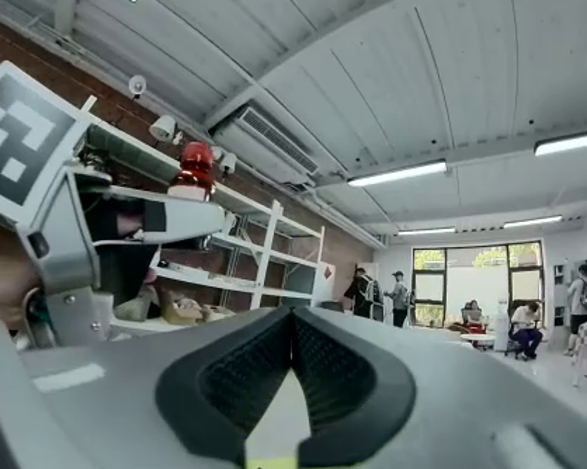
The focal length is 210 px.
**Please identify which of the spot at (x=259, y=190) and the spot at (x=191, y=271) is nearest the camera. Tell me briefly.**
The spot at (x=191, y=271) is nearer the lens.

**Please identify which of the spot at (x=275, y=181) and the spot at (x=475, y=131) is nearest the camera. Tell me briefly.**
The spot at (x=475, y=131) is nearer the lens.

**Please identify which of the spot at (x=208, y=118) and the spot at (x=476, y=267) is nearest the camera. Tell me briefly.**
The spot at (x=208, y=118) is nearer the lens.

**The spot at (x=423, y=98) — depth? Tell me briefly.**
Approximately 1.49 m.

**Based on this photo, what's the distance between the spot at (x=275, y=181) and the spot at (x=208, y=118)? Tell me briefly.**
Best guess: 1.27 m.

